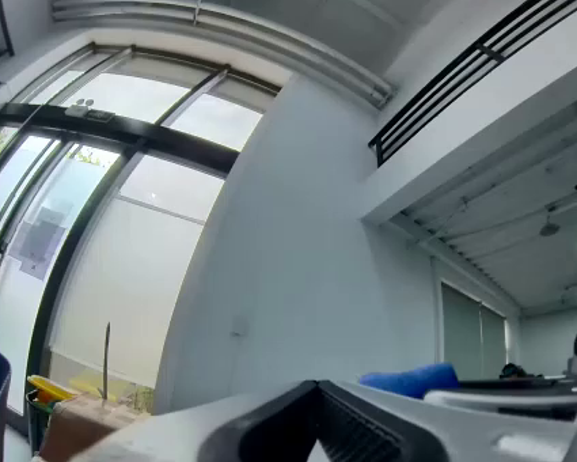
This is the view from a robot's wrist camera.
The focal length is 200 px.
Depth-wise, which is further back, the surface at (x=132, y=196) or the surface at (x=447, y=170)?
the surface at (x=132, y=196)
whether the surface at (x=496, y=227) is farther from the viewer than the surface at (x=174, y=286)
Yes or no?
yes
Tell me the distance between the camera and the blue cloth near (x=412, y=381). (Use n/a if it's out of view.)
0.11 metres
